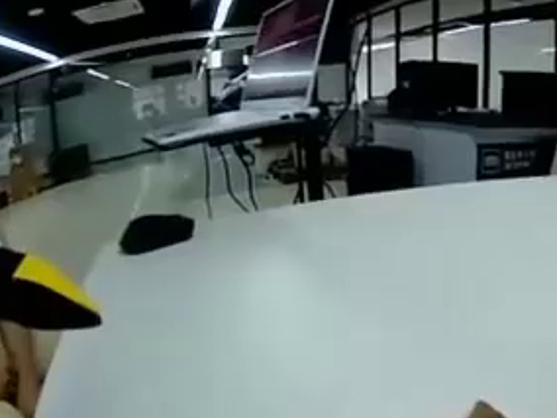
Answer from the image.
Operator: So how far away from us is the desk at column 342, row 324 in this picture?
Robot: 282 mm
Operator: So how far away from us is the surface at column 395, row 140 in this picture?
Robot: 2611 mm
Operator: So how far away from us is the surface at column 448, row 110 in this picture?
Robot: 2667 mm
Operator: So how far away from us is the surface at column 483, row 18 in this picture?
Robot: 3510 mm
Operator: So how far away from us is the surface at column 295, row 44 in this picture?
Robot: 726 mm
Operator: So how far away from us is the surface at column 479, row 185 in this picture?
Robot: 651 mm
